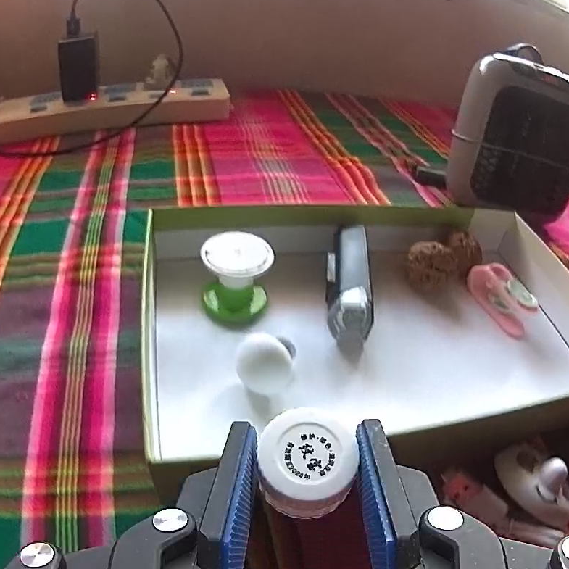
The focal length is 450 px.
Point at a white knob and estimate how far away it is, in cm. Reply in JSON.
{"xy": [264, 364], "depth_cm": 17.8}
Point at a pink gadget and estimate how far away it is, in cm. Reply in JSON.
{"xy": [501, 295], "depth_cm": 24.1}
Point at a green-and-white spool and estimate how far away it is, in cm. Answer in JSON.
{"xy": [235, 280], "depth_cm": 20.9}
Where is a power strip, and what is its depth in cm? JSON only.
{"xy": [110, 110], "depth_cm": 36.3}
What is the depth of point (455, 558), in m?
0.066
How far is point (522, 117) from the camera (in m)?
0.280
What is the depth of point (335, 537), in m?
0.152
